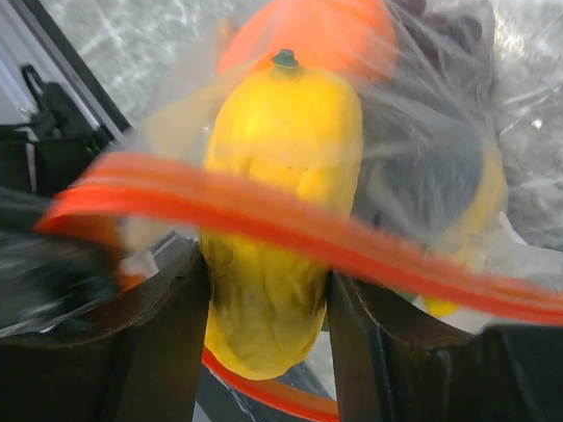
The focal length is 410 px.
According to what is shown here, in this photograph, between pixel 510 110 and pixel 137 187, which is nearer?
pixel 137 187

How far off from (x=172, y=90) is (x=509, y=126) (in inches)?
10.77

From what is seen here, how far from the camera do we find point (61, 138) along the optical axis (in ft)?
1.331

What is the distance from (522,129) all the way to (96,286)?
25.8 cm

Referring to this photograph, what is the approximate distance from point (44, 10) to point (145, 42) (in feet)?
0.514

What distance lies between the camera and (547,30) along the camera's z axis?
23.1 centimetres

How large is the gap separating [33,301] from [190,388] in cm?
5.5

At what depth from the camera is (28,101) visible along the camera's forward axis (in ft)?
1.561

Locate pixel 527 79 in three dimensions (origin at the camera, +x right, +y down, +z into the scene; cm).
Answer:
(14.8, -7.9, 24.1)

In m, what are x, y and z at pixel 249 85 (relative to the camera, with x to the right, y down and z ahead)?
(-0.008, -0.031, 0.101)

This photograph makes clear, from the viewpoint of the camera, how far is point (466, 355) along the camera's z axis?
0.041 metres

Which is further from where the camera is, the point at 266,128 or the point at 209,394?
the point at 209,394

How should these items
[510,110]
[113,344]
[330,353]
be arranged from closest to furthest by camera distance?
[113,344]
[510,110]
[330,353]

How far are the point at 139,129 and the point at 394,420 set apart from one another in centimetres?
36.2

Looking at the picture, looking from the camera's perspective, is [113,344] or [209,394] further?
[209,394]

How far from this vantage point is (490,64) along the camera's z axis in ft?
0.814

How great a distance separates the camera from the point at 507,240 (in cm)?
26.3

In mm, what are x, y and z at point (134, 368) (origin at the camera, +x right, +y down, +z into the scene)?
(-26, 28, 73)

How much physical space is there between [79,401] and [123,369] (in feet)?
0.033

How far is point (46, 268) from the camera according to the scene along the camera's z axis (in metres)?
0.071

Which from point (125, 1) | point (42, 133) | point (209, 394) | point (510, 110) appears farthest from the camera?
point (42, 133)

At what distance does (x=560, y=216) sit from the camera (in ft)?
0.813

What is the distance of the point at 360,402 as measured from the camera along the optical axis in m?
0.081
